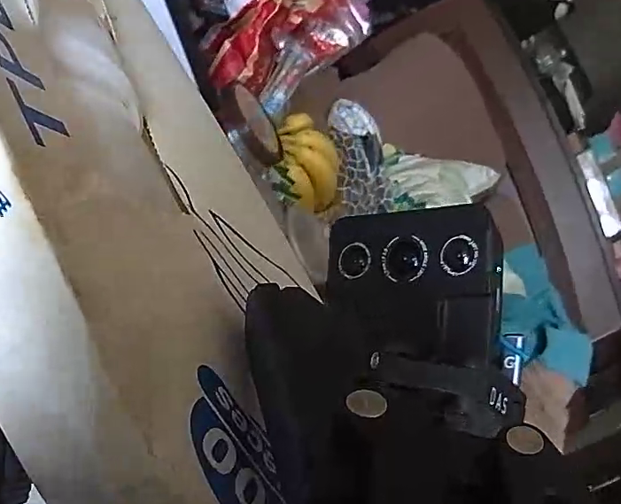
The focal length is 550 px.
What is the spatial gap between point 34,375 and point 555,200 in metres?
2.175

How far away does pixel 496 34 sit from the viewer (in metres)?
1.970

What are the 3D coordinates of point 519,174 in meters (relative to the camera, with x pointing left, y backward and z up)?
(-0.819, -1.998, 0.259)

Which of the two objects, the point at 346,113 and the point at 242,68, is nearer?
the point at 242,68

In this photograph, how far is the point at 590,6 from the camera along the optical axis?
3.488 m

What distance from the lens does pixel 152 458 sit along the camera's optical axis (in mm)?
73

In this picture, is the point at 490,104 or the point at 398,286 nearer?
the point at 398,286

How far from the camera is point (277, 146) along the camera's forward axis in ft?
2.009

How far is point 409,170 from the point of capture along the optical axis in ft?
5.536

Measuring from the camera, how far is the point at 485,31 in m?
1.977

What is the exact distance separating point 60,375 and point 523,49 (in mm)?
2292

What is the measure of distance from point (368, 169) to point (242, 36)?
0.930 m

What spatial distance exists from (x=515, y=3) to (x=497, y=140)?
64.1 cm

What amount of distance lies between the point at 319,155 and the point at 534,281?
1.266 metres

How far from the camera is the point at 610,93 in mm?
3717

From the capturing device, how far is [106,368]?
0.072 meters

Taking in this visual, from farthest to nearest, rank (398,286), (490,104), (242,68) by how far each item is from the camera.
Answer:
(490,104)
(242,68)
(398,286)

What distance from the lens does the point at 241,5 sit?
583mm

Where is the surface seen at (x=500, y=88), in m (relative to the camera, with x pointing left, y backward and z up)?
(-0.769, -1.984, 0.588)

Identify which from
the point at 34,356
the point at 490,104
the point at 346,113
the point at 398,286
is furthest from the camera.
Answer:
the point at 490,104

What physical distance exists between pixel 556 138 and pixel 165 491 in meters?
2.186

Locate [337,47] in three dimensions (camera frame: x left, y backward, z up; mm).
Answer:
(-51, -793, 304)

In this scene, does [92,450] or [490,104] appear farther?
[490,104]
